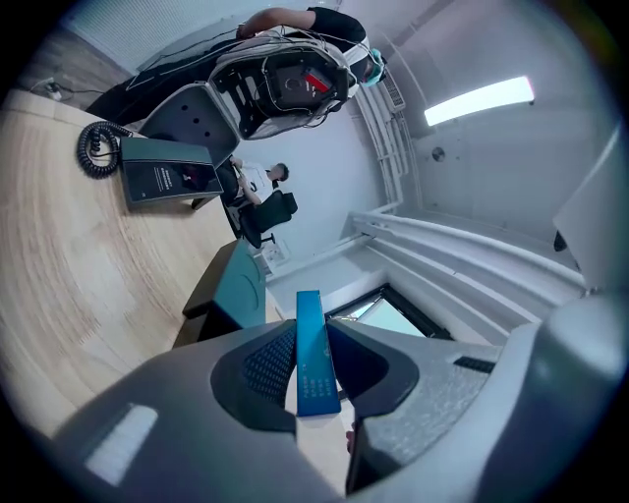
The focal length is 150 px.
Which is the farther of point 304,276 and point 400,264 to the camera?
point 304,276

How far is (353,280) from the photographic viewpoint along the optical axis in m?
1.764

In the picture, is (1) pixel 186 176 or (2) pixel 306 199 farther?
(2) pixel 306 199

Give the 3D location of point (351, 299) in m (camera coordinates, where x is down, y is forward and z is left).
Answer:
(0.617, 1.768, -0.479)

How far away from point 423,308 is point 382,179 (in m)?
2.410

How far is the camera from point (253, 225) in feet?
6.690

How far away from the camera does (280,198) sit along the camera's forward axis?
2156 millimetres

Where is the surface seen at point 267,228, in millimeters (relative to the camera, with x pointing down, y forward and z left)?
(-335, 2248, 704)

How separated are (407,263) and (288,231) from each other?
6.135 feet

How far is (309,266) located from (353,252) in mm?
787

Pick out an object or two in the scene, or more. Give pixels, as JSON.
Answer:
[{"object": "package", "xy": [314, 358]}]

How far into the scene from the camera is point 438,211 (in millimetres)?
2045

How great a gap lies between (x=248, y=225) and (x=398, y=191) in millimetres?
2398

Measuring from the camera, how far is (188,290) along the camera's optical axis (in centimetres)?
20.8

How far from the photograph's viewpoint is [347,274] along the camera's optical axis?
6.331 feet

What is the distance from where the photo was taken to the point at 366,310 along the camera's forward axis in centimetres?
180.9

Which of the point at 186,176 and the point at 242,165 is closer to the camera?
the point at 186,176

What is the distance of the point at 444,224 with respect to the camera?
1.732 metres
